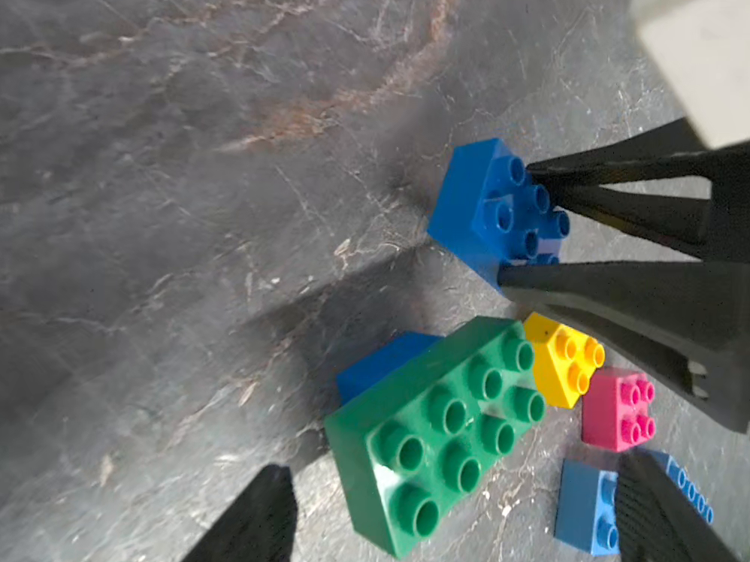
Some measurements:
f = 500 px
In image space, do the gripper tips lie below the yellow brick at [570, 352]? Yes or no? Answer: Yes
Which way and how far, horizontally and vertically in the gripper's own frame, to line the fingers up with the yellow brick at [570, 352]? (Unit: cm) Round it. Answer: Right by 5 cm, then down by 6 cm
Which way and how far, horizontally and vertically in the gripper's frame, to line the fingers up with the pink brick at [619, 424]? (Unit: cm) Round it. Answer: Right by 8 cm, then down by 10 cm
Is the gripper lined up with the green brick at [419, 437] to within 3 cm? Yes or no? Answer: Yes
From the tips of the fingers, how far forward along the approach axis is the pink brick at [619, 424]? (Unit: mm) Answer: About 108 mm
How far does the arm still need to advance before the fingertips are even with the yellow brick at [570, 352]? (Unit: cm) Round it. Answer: About 10 cm
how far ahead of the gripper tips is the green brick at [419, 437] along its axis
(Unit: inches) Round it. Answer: About 1 in
